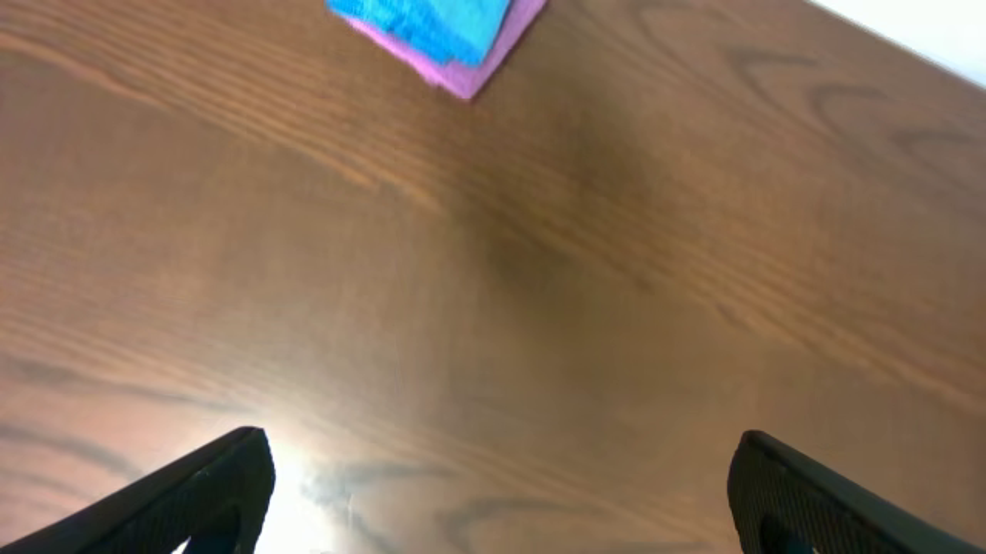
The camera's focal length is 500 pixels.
**Question:** Project the fingertip-to-purple cloth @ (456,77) vector onto the approach axis: how long is it (inches)?
**Answer:** 13.4in

**Question:** Find the gripper displacement, left-right and up-down in the camera view, that aligns it with the purple cloth. (Unit: inches)
**Answer:** left 1.2in; up 1.6in

